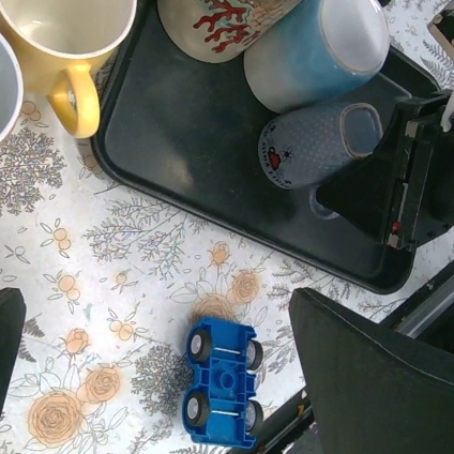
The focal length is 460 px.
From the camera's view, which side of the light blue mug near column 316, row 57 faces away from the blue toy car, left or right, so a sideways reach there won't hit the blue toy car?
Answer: Right.
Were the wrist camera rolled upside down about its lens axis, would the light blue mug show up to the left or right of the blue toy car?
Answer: Left.
